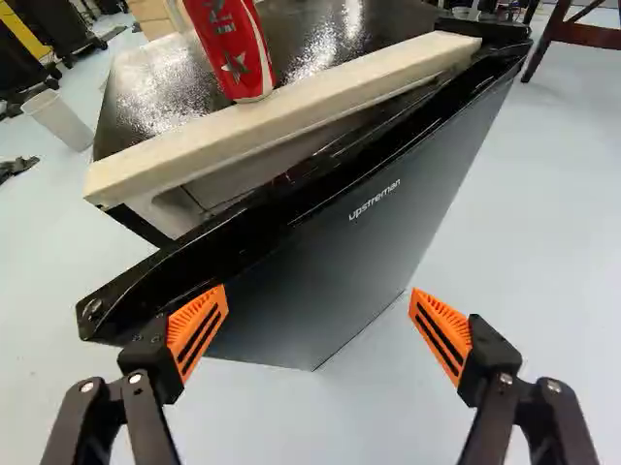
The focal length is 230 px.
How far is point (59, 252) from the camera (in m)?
1.288
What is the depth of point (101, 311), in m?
0.145
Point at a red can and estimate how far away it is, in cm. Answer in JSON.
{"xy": [235, 52], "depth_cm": 20.1}
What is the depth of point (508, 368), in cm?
11.0
